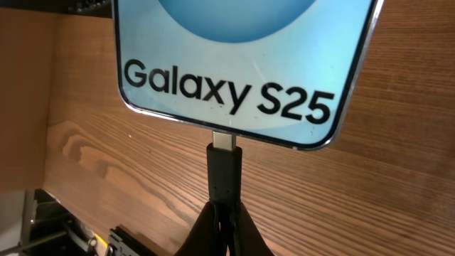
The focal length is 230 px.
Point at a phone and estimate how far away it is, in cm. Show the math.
Pixel: (239, 67)
Endpoints: (118, 75), (357, 75)
Apparent size = 357 - 118 = 239 px
True size: about 6.9 cm
Depth = focal length * true size / apparent size = 230 * 6.9 / 239 = 6.6 cm
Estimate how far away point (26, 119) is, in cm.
65.3
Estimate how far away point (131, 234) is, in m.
0.47
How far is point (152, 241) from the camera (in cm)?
43.6
